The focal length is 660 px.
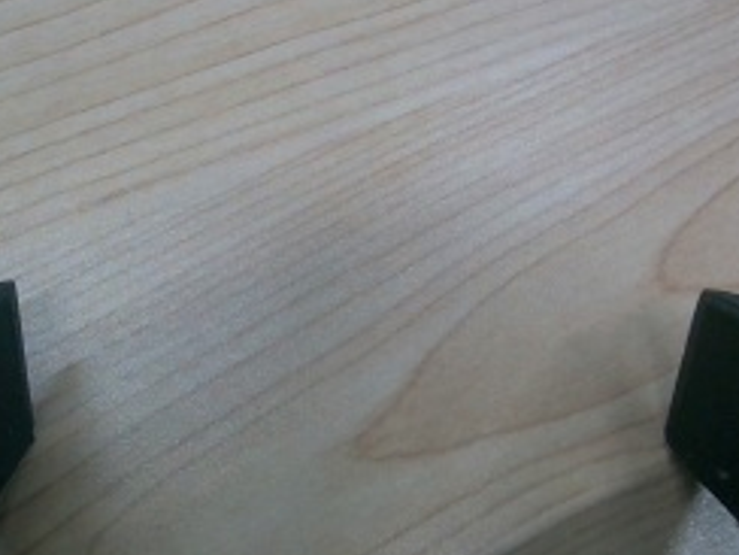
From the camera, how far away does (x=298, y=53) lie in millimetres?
126

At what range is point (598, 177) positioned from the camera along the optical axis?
0.396ft

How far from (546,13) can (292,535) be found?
0.362 feet

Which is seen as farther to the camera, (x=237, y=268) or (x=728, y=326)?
(x=237, y=268)

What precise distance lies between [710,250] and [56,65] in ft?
0.40

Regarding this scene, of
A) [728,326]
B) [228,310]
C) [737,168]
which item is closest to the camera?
[728,326]

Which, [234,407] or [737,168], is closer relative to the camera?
[234,407]

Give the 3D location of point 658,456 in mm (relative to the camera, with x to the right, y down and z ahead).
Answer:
(41, 26, 100)

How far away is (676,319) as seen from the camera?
110 millimetres

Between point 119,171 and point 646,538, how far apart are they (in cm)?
9.9

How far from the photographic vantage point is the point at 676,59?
0.14 meters

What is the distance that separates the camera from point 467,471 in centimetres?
9.5

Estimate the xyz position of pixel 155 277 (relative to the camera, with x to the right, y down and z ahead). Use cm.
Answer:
(-3.4, 0.0, 10.3)

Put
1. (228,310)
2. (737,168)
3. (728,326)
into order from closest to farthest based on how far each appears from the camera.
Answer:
(728,326) < (228,310) < (737,168)

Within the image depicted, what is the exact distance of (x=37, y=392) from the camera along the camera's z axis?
0.303ft

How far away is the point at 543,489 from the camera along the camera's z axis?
9.5 centimetres

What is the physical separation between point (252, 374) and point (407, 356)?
0.078 feet

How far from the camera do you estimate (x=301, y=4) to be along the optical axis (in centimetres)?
13.2

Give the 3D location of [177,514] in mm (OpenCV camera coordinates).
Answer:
(-27, 33, 88)

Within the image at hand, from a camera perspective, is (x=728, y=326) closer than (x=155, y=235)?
Yes

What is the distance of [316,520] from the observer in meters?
0.09

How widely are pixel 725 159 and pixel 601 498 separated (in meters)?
0.07

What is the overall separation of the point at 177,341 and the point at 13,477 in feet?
0.10
